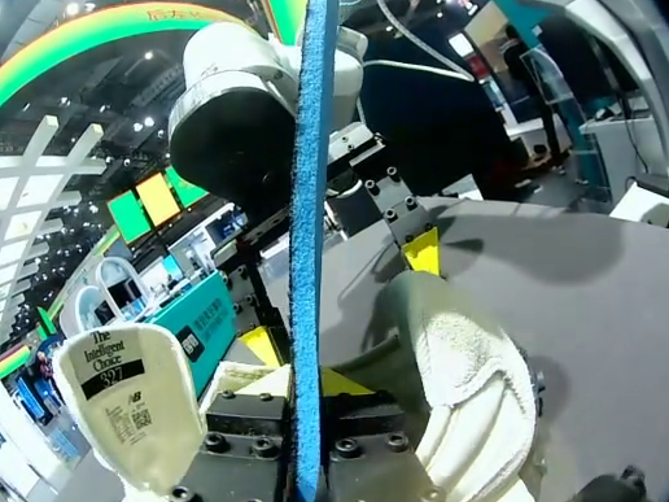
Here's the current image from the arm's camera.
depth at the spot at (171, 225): 261.2 inches
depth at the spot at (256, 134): 5.1 inches
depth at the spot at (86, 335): 3.2 inches
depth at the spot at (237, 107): 4.4 inches
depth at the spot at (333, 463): 2.3 inches
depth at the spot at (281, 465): 2.3 inches
